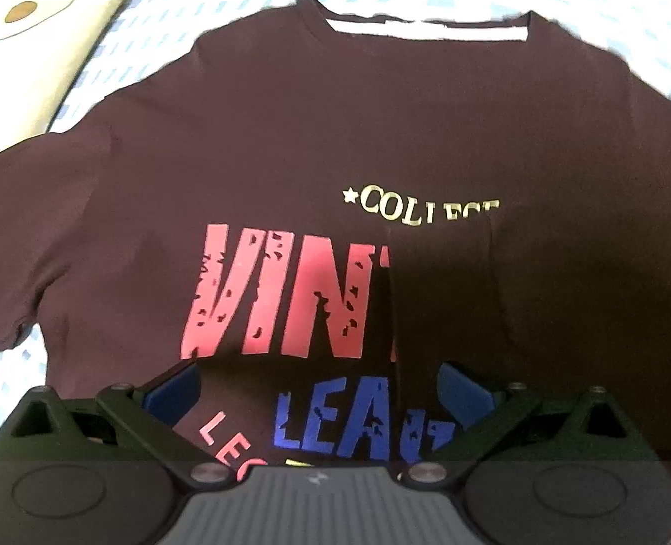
flat maroon t-shirt position in the image: (266,154)
further back: the spot at (291,338) or the spot at (208,210): The spot at (208,210).
the spot at (523,418) distance from the spot at (622,193): 21.0 cm.
